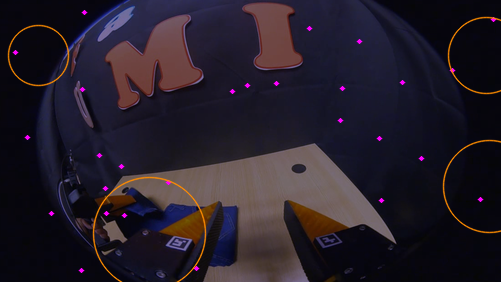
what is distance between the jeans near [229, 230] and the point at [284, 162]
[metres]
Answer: 0.37m
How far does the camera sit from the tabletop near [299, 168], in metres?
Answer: 0.52m
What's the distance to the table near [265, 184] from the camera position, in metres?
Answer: 0.49m
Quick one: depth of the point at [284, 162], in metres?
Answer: 0.58m
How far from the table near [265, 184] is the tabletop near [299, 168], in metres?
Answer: 0.14m
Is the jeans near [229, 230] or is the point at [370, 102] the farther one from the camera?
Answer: The point at [370, 102]
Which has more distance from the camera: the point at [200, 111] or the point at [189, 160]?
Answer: The point at [189, 160]
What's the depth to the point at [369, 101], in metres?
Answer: 0.47m
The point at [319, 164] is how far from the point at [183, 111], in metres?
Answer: 0.55m
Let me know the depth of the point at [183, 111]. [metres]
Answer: 0.46m
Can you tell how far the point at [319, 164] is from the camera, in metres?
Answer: 0.52m
